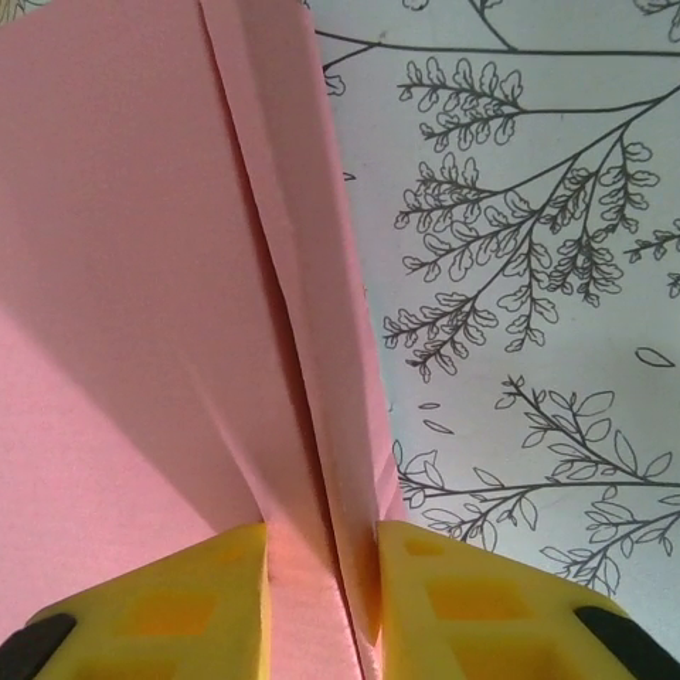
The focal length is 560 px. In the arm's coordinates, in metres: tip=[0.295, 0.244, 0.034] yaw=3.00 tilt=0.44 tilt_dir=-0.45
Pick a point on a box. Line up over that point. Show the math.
Box: at (72, 310)
Spot straight below the gripper: (340, 522)
Error right in the picture ≈ -0.061 m
Error up in the picture ≈ 0.034 m
Picture right, in the arm's axes = (cos(yaw), sin(yaw)) = (cos(3.00), sin(3.00)) = (-0.990, 0.141)
Picture up, in the arm's axes = (-sin(yaw), cos(yaw)) = (-0.141, -0.990)
Move = error right * picture right + error up * picture up = -0.061 * (-0.990, 0.141) + 0.034 * (-0.141, -0.990) = (0.056, -0.042) m
Target = tip + move = (0.295, 0.244) + (0.056, -0.042) = (0.351, 0.202) m
Distance to move = sqrt(0.056^2 + (-0.042)^2) = 0.070 m
Already lined up (within 0.02 m)? 0.070 >= 0.02, so no
